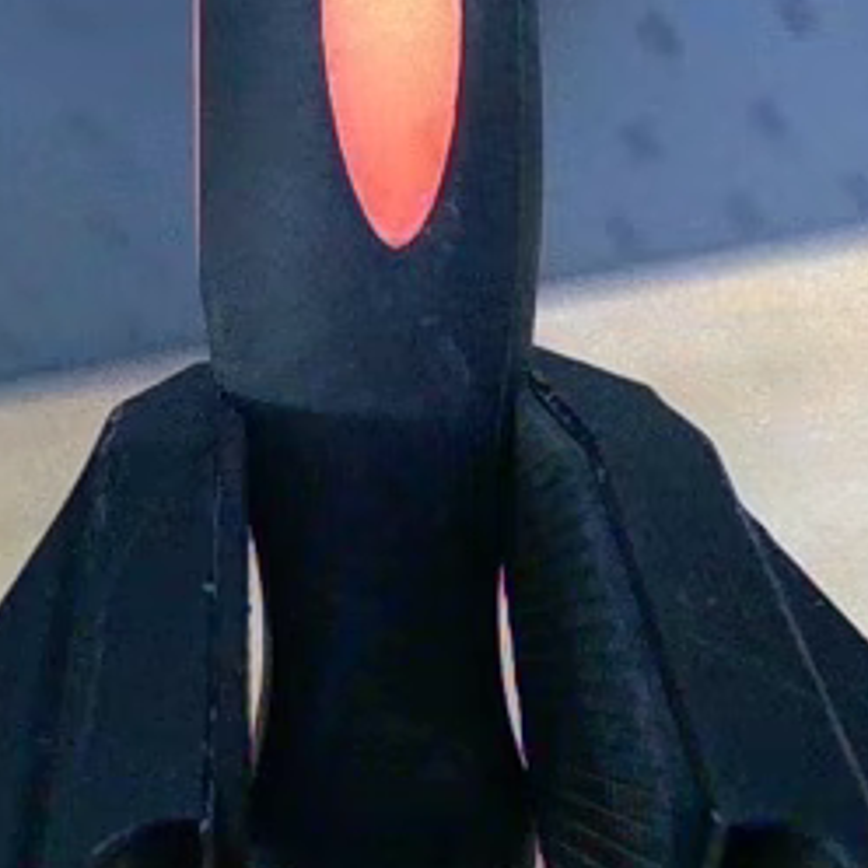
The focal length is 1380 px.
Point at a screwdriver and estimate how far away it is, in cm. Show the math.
Location: (369, 236)
Opposite edges: (217, 374), (518, 367)
Apparent span = √((518 - 217)² + (374 - 367)²) = 301 px
True span ≈ 1.9 cm
Distance = focal length × true span / apparent span = 1380 × 1.9 / 301 = 8.7 cm
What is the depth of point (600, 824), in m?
0.070
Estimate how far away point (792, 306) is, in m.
0.268
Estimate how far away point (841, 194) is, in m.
0.293
